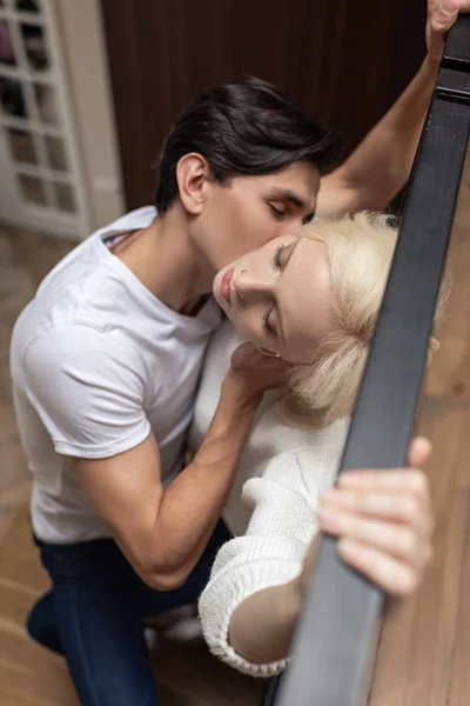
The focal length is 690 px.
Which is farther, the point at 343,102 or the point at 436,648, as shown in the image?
the point at 343,102

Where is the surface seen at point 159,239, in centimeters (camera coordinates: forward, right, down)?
(113, -12, -19)

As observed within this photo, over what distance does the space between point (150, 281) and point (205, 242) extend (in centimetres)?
11

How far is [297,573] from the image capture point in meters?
0.67

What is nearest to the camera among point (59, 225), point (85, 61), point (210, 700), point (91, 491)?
point (91, 491)

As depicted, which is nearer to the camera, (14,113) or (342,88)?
(342,88)

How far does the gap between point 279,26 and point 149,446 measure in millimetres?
1178

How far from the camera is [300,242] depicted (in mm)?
897

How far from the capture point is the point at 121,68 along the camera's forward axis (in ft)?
6.40

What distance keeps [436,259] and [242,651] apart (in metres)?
0.42

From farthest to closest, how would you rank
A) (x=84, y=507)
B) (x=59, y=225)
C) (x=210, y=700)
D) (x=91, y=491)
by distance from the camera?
(x=59, y=225)
(x=210, y=700)
(x=84, y=507)
(x=91, y=491)

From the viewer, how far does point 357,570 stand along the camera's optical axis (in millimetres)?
392

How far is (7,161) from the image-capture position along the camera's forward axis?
8.07 ft

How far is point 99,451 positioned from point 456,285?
1.30 meters

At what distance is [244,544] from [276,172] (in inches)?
22.0

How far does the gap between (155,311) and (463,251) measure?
125 cm

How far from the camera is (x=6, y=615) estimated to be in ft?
5.51

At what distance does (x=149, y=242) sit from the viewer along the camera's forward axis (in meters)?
1.13

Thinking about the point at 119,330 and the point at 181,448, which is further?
the point at 181,448

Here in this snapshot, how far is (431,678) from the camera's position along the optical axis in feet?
4.53

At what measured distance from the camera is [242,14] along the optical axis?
1715 millimetres

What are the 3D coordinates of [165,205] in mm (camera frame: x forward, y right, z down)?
(1143, -116, -245)

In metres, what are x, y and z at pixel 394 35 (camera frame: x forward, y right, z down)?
(1.62, 0.38, -0.75)
